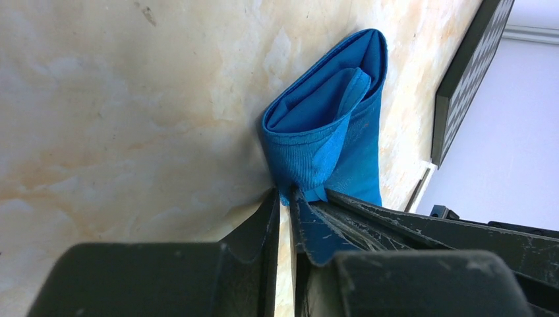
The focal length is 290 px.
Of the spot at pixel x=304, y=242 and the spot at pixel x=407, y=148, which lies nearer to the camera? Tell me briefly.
The spot at pixel x=304, y=242 is nearer the lens.

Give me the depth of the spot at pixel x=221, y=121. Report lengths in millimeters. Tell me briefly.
About 103 mm.

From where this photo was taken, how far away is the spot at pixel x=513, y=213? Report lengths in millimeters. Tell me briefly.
It's roughly 727 mm from the lens.

